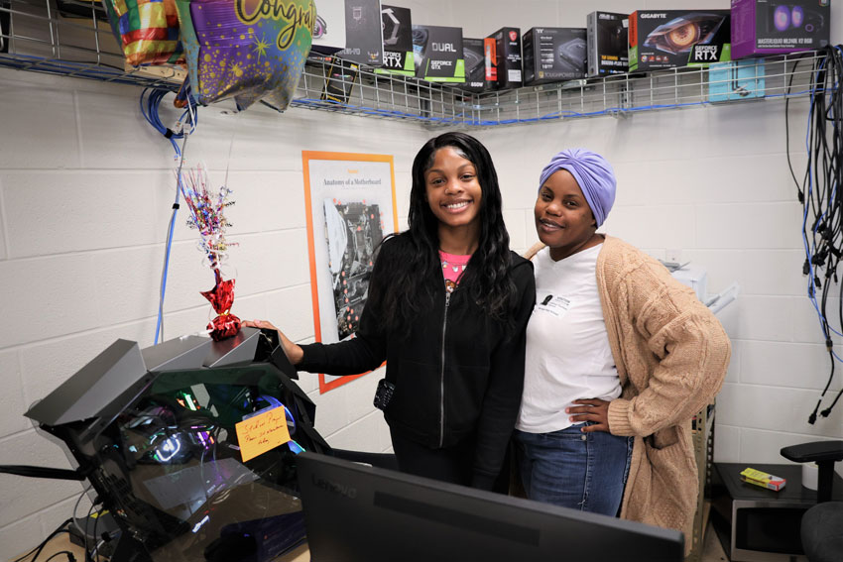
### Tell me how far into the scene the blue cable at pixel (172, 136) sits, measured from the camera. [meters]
2.091 meters.

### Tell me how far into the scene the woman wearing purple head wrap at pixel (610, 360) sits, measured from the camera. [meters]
1.920 meters.

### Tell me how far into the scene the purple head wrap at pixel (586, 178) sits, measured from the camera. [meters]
1.860 meters.

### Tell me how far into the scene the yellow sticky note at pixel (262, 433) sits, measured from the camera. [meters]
1.502 meters.

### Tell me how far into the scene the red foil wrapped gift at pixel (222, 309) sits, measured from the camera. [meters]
1.604 meters.

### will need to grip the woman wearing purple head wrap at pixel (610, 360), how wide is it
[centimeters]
51.9 centimeters.

